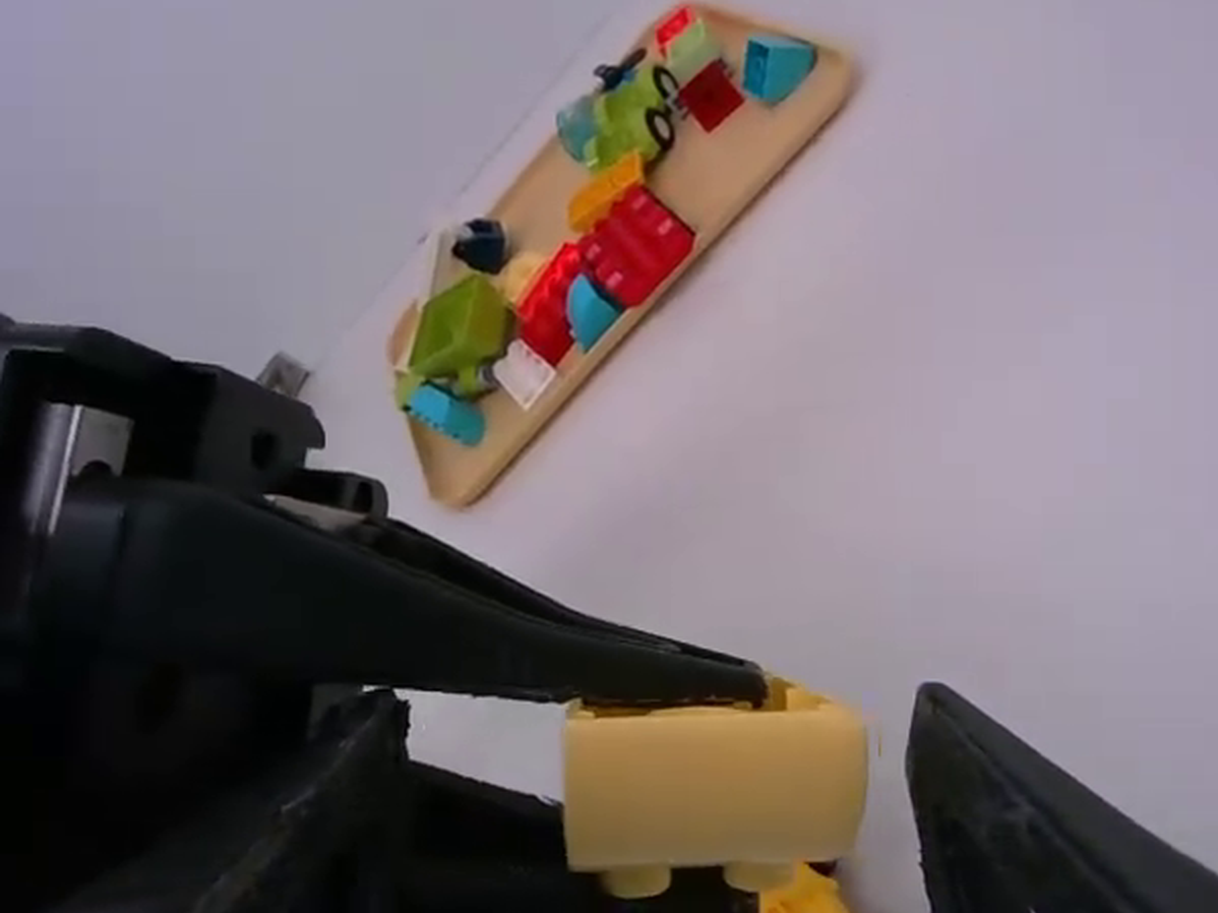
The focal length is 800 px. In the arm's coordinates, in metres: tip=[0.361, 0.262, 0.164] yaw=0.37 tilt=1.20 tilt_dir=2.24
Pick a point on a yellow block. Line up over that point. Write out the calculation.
Yellow block: at (712, 785)
Going straight down, the gripper lands at: (659, 732)
Error right in the picture ≈ 0.007 m
Error up in the picture ≈ -0.007 m
Picture right, in the arm's axes = (cos(yaw), sin(yaw)) = (cos(0.37), sin(0.37)) = (0.932, 0.362)
Picture up, in the arm's axes = (-sin(yaw), cos(yaw)) = (-0.362, 0.932)
Move = error right × picture right + error up × picture up = 0.007 × (0.932, 0.362) + (-0.007) × (-0.362, 0.932) = (0.009, -0.004) m
New position = tip + move = (0.361, 0.262) + (0.009, -0.004) = (0.370, 0.258) m
Distance to move = √(0.009² + (-0.004)²) = 0.010 m
Lined up to begin with (within 0.02 m)? 0.010 < 0.02, so yes
